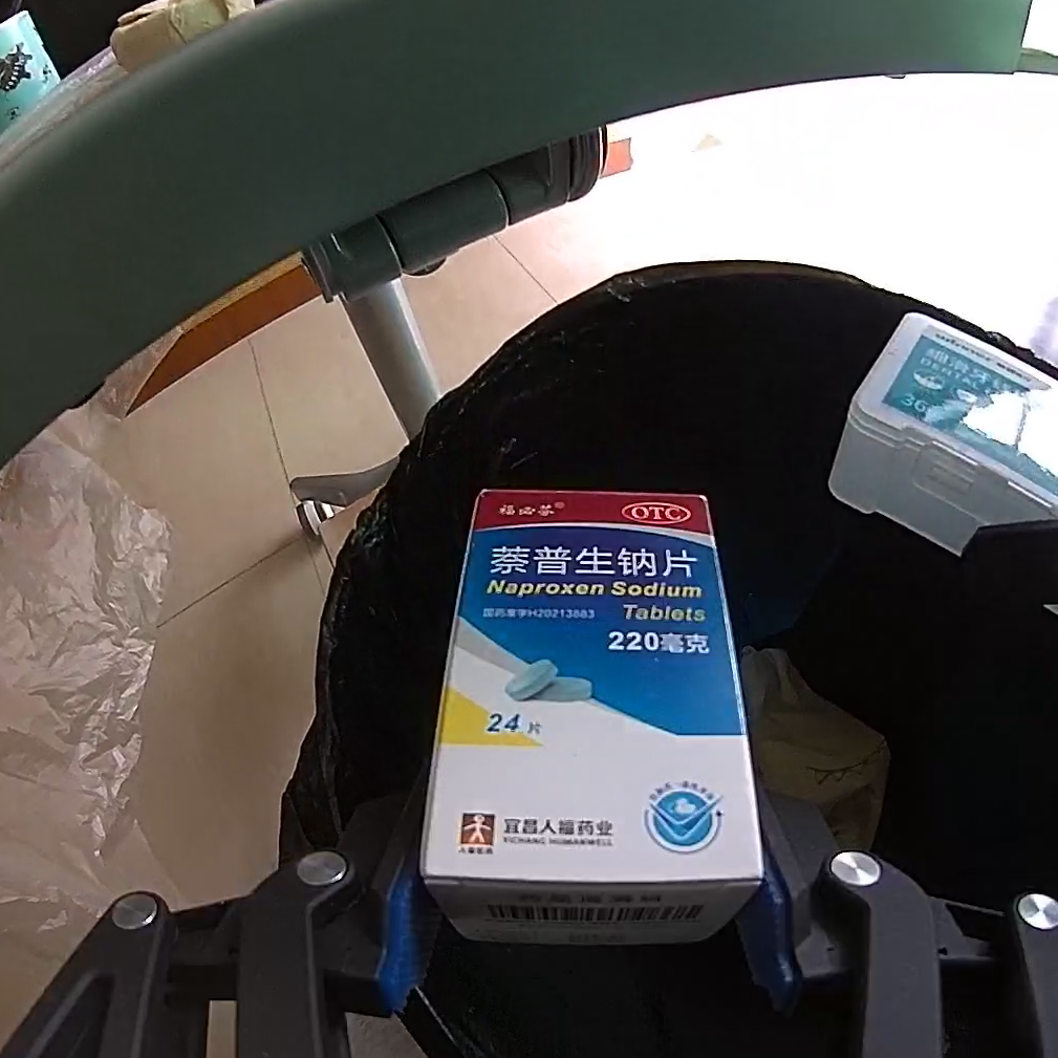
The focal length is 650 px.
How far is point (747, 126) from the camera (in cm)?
145.3
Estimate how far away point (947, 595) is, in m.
0.233
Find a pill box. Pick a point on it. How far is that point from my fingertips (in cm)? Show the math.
Where the fingertips would meet: pixel (582, 763), depth ≈ 13.1 cm
Pill box: pixel (592, 770), depth ≈ 8.5 cm
Ahead = object depth − fingertip depth = 8.5 − 13.1 = -4.6 cm
Right of the fingertips ≈ 0.2 cm
Down from the fingertips ≈ -1.1 cm
Distance = √(ahead² + right² + down²) = √((-4.6)² + 0.2² + (-1.1)²) = 4.7 cm
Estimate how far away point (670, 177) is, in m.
1.352
